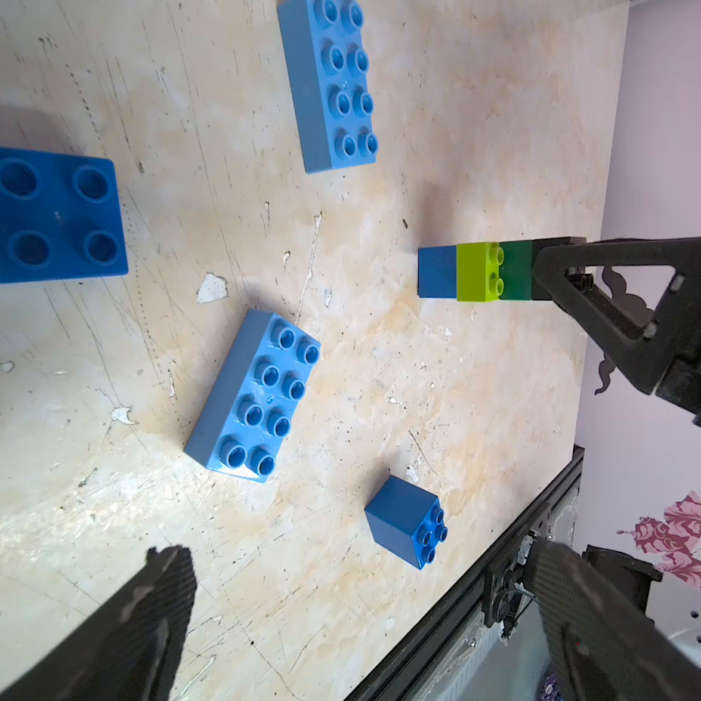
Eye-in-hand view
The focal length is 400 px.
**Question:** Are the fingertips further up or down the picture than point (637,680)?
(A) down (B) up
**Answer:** B

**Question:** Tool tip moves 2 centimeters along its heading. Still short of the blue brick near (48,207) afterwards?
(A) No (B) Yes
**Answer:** B

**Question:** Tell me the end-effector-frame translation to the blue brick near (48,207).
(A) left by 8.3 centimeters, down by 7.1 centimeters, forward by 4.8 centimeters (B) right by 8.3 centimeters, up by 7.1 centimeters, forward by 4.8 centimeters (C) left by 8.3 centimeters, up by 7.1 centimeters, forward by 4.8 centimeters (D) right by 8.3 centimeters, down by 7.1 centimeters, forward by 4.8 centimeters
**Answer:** C

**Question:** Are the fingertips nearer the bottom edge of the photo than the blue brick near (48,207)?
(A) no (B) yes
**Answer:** B

